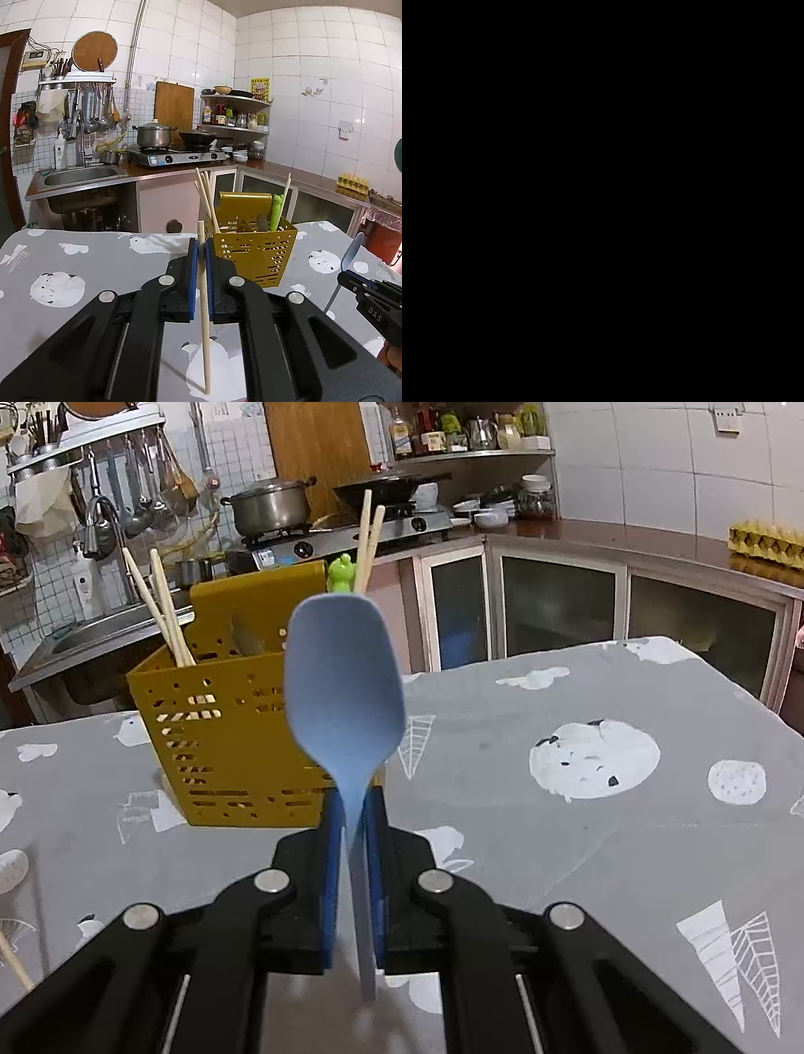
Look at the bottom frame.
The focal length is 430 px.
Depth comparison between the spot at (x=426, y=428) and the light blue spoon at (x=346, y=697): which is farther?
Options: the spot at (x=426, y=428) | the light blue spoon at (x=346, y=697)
the spot at (x=426, y=428)
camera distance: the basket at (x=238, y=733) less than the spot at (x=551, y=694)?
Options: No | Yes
Yes
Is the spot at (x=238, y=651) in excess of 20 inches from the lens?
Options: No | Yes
No
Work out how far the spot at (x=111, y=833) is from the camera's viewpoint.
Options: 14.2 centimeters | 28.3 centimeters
28.3 centimeters
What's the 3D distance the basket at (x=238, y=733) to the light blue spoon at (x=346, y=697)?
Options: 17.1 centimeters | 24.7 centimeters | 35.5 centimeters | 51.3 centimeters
17.1 centimeters
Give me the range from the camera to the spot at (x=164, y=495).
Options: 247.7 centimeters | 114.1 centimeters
114.1 centimeters
